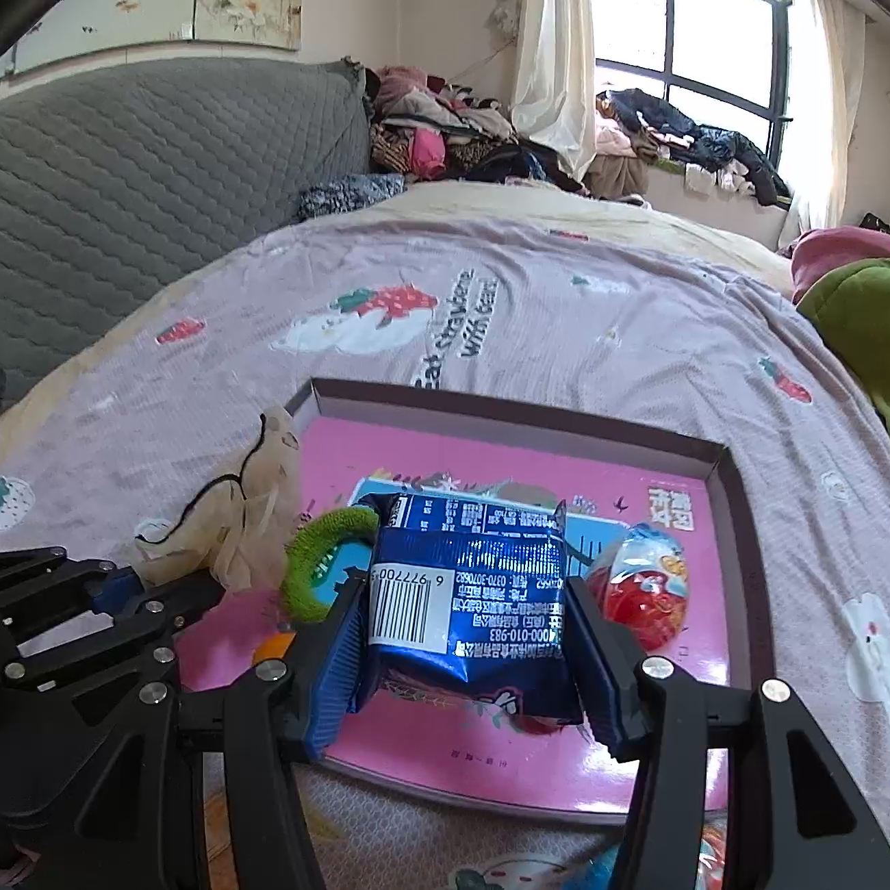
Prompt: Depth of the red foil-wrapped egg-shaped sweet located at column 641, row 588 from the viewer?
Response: The camera is 6.0 in from the red foil-wrapped egg-shaped sweet located at column 641, row 588.

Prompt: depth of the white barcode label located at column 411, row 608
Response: About 3.8 in.

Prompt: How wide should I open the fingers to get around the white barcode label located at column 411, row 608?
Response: Best guess: 0.8 in.

